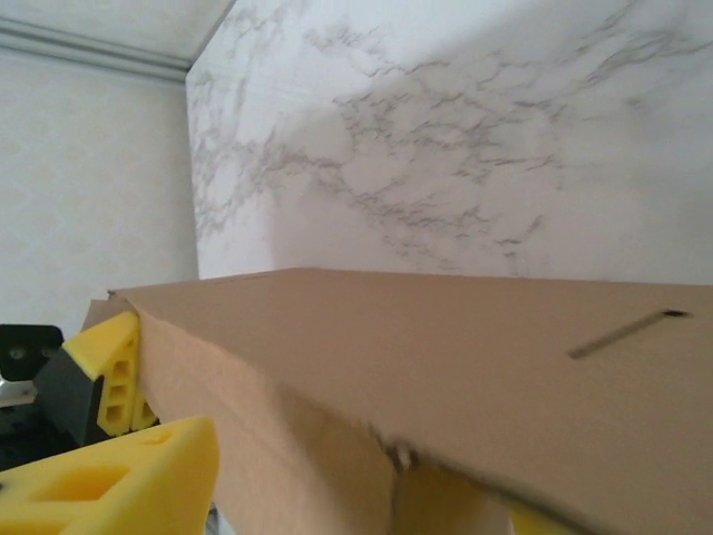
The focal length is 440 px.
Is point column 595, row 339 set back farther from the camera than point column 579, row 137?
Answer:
no
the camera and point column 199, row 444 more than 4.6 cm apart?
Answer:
yes
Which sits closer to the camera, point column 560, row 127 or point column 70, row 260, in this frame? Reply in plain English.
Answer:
Point column 560, row 127 is nearer.
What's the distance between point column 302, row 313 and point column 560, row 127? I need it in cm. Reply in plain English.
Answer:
Approximately 14.8 cm.
